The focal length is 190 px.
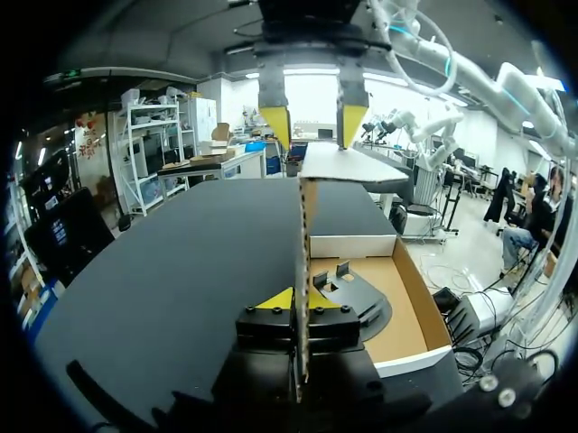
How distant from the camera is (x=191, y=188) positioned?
2.269ft

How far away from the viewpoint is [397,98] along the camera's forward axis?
3.46 meters

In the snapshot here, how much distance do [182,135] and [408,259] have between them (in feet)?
13.24

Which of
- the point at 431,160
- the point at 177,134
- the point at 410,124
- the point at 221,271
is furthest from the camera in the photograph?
the point at 177,134

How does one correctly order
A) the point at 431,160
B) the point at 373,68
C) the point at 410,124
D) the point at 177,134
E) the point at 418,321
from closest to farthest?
the point at 418,321
the point at 410,124
the point at 431,160
the point at 177,134
the point at 373,68

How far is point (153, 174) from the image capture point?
2.19m

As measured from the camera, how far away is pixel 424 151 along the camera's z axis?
60.61 inches

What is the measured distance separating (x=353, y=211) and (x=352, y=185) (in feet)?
0.79

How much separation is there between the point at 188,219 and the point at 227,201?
13.9cm

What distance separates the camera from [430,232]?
1.48 metres

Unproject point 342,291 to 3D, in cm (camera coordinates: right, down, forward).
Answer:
(5.5, 8.4, 21.8)

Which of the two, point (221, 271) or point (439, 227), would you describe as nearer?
point (221, 271)

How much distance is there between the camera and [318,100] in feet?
12.62

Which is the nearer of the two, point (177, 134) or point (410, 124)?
point (410, 124)

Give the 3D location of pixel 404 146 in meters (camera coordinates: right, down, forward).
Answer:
(2.399, -1.727, 3.544)

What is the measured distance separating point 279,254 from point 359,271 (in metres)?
0.13

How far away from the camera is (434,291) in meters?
1.04

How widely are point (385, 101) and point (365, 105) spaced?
4934 millimetres

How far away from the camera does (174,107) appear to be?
2334 mm

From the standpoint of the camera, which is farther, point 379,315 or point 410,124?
point 410,124

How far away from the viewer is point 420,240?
160.1 centimetres

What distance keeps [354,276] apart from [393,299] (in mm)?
64

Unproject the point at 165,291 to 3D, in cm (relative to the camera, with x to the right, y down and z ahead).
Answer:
(-19.9, 10.4, 22.4)
